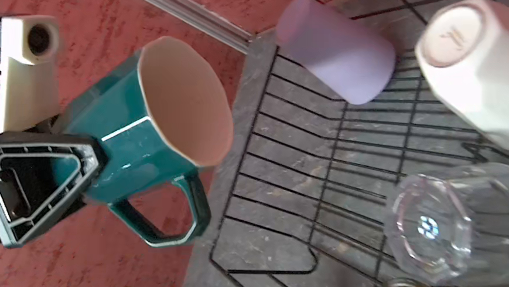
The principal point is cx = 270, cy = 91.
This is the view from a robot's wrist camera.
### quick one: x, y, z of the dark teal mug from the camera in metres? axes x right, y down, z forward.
(-0.064, 0.012, 0.218)

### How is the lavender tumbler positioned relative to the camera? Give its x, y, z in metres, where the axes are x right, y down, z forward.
(0.084, -0.040, 0.445)

